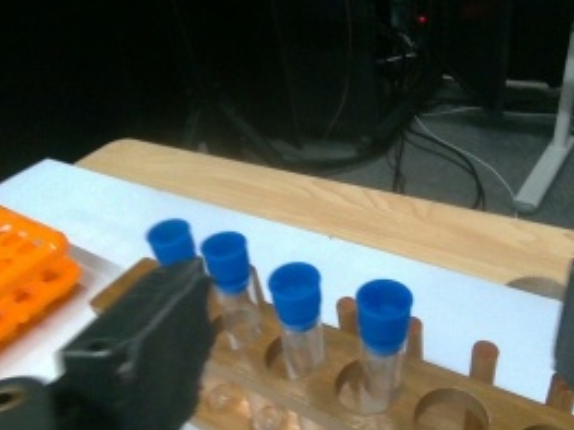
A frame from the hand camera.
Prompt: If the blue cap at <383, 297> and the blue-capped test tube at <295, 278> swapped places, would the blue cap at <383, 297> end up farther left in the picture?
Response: Yes

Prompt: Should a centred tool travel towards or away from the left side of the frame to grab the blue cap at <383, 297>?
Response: Away from

